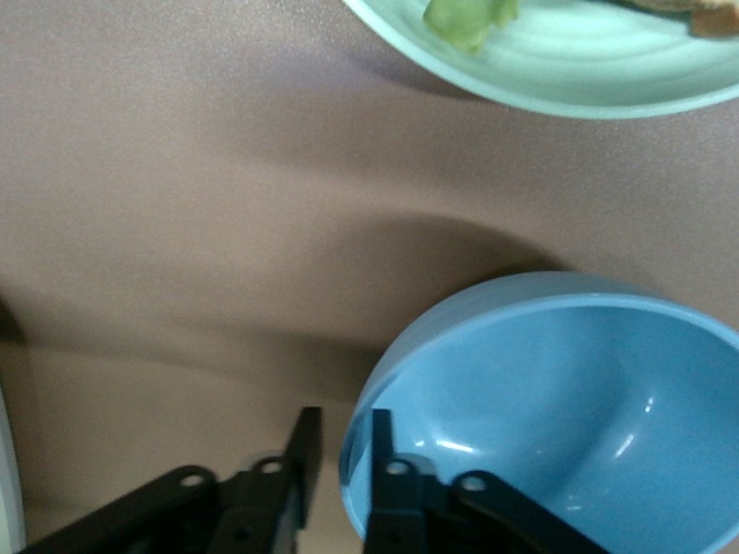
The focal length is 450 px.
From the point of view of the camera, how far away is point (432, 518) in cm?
10.7

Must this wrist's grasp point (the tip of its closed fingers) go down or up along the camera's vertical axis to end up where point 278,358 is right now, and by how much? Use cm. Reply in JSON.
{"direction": "up", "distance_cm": 3.0}

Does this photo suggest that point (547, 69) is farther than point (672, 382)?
No

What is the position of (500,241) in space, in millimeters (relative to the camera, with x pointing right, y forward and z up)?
(47, 164, 15)

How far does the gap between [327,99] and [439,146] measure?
4.0 cm

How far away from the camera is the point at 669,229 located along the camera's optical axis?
0.160 meters

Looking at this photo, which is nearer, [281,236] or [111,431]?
[281,236]

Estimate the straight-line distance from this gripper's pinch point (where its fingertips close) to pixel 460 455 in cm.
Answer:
5.8

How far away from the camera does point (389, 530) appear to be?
8.7 centimetres

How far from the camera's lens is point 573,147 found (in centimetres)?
14.8

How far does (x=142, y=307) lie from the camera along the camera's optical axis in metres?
0.180

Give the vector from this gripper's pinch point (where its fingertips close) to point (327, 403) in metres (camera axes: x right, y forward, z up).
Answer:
(-0.010, 0.035, 0.008)

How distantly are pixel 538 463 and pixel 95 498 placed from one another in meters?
0.223

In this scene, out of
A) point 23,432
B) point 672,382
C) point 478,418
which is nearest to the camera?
point 672,382

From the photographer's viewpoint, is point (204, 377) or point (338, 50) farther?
point (204, 377)

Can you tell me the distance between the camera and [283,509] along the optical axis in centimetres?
9.8

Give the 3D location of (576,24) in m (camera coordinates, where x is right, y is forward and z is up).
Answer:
(0.058, 0.126, 0.073)

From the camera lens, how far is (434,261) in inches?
6.61

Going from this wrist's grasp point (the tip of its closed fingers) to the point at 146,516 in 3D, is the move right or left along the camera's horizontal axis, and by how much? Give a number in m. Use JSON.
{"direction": "left", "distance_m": 0.039}

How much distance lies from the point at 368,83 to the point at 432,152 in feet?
0.099

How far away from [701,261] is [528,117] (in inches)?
3.45

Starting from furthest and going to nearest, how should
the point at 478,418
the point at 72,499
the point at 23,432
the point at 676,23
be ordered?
1. the point at 72,499
2. the point at 23,432
3. the point at 478,418
4. the point at 676,23

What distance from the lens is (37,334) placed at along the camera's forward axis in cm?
18.7

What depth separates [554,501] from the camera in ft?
0.609

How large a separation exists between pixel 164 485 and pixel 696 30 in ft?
0.600

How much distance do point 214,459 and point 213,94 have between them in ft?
0.547

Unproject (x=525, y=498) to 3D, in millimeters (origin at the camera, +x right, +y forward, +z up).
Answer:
(36, 105, -51)
